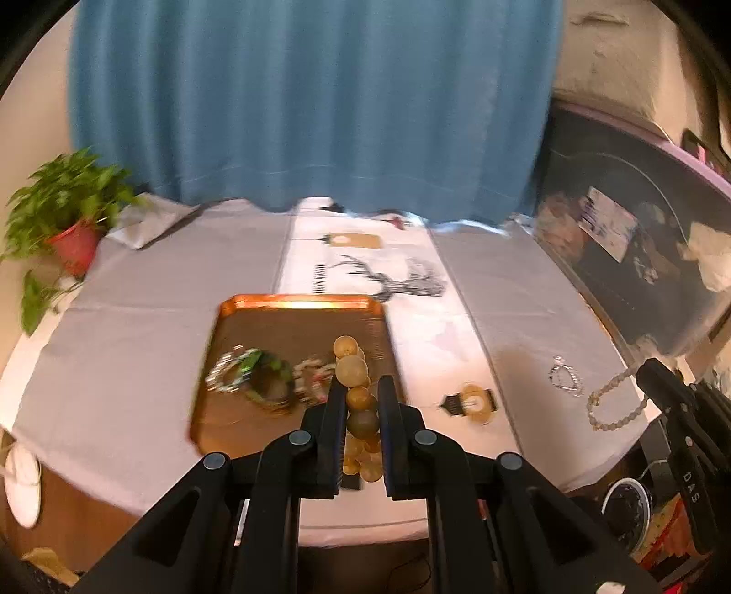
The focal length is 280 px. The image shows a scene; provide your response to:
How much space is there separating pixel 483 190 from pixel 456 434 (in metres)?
0.612

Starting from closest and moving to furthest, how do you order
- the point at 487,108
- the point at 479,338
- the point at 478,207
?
the point at 479,338 < the point at 487,108 < the point at 478,207

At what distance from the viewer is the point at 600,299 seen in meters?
0.486

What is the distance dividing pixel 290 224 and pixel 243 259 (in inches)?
6.49

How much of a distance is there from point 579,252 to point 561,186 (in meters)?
0.187

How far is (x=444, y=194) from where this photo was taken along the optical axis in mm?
592

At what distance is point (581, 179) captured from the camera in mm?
478

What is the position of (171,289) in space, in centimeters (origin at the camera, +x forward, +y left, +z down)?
(42.9, 35.3, -3.9)

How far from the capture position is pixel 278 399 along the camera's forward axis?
30.4 centimetres

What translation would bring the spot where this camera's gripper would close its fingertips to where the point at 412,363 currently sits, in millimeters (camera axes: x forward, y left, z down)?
(244, -67, 37)

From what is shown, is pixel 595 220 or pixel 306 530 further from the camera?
pixel 595 220

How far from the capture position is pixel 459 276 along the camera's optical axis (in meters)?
0.534

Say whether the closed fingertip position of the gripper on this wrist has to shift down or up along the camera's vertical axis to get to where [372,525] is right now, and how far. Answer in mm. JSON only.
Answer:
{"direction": "down", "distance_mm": 178}

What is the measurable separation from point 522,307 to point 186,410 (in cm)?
58.1

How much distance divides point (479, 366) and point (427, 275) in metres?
0.212

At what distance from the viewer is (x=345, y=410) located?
98 mm

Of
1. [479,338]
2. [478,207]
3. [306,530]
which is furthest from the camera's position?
[478,207]

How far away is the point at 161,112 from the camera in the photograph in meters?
0.406

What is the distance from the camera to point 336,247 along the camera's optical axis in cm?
56.4

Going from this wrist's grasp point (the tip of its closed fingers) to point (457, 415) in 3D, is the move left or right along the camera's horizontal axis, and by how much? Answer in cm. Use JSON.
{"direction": "right", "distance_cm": 11.7}

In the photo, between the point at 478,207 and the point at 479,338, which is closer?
the point at 479,338

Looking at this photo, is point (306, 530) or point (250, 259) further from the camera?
point (250, 259)

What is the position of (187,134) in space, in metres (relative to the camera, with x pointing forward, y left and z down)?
(0.452, 0.401, -0.401)

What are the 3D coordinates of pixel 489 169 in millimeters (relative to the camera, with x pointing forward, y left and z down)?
(602, -322, -360)

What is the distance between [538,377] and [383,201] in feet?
1.658

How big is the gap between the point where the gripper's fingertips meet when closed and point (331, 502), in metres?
0.190

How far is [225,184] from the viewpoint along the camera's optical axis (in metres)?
0.614
